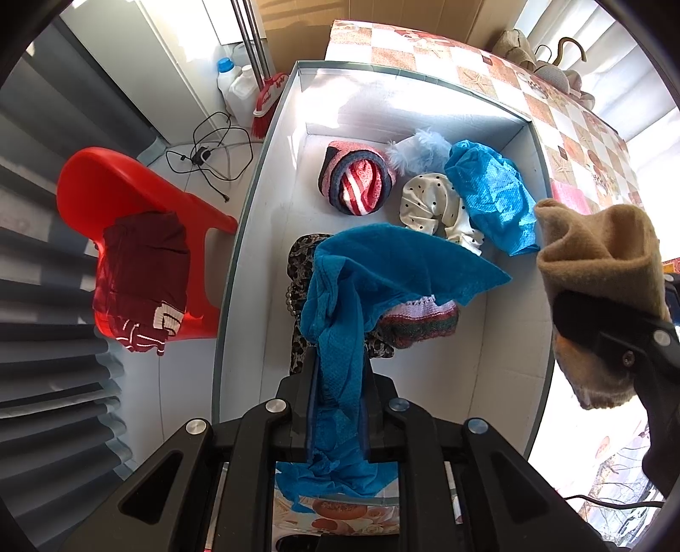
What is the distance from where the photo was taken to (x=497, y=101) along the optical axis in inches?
5.48

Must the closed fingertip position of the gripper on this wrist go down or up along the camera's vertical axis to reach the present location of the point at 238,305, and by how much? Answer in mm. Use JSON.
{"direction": "up", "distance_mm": 26}

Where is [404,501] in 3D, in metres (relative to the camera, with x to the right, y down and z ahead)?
(0.017, 0.051, 0.046)

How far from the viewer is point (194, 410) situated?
74.7 cm

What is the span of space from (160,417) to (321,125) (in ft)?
3.44

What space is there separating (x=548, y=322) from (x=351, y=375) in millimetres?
143

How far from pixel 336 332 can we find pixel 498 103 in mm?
218

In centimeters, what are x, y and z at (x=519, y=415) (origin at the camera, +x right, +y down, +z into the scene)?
(13.3, 9.0, 13.7)

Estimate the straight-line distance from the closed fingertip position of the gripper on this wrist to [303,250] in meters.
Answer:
0.08

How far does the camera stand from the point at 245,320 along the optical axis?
0.15 meters

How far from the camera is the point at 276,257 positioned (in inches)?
8.36

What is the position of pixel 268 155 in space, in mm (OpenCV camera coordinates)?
(-40, -82, 142)

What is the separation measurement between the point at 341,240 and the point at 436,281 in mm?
36

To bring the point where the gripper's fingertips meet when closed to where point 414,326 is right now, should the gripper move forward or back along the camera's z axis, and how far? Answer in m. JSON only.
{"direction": "forward", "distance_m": 0.026}

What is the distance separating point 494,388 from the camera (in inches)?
7.07

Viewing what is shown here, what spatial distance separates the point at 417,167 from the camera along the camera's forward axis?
0.650ft

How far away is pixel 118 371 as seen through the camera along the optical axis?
0.74 m

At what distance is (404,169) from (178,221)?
464mm

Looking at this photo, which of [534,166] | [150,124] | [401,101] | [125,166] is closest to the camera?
[534,166]

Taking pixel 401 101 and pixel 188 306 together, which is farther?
pixel 188 306

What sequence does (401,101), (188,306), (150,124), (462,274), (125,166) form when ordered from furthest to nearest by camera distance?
(150,124)
(188,306)
(125,166)
(401,101)
(462,274)

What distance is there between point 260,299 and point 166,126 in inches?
40.27

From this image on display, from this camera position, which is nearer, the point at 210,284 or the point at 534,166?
the point at 534,166

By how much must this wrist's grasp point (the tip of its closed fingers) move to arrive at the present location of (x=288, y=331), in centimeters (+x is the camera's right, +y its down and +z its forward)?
(-3.7, 0.0, 8.4)

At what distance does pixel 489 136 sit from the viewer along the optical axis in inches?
7.19

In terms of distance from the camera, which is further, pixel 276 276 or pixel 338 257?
pixel 276 276

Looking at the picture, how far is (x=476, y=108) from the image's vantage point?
0.15m
